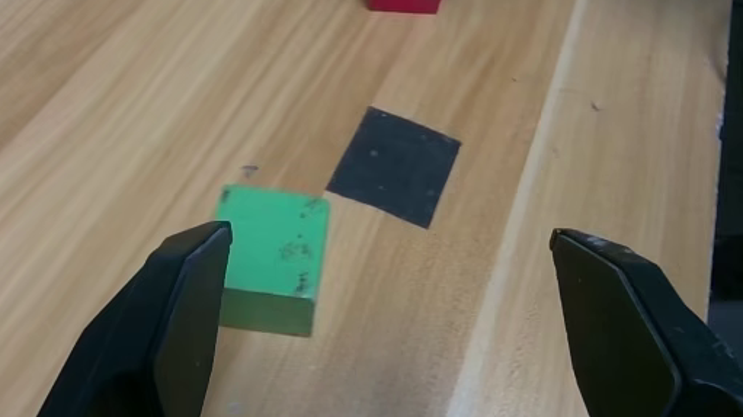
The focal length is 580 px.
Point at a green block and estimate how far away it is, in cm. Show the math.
Location: (278, 227)
Endpoints: (256, 328), (275, 192)
Apparent span = √((275 - 256)² + (328 - 192)²) = 137 px
Actual span ≈ 5.1 cm
Distance = focal length × actual span / apparent span = 580 × 5.1 / 137 = 21.6 cm
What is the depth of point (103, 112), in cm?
26.6
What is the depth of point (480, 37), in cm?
31.5
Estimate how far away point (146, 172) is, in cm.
25.1
